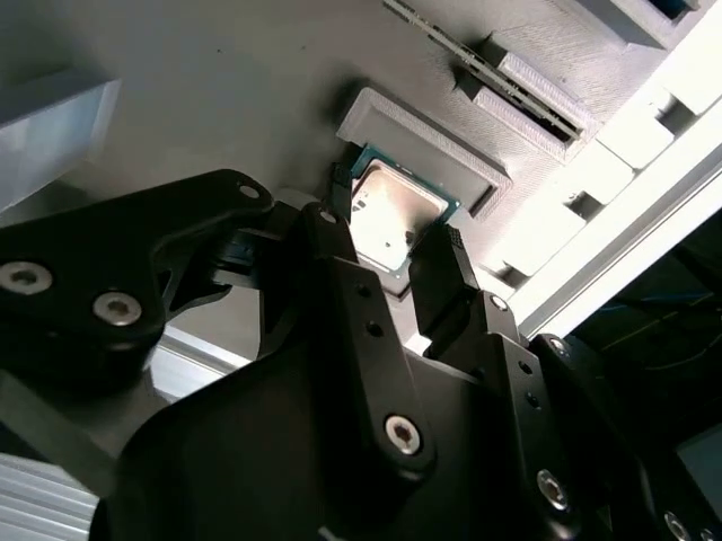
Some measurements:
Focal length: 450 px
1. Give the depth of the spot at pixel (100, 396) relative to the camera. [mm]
64
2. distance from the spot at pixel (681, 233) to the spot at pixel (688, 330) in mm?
1387
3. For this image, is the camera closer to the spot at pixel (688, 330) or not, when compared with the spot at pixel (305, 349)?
Nope.
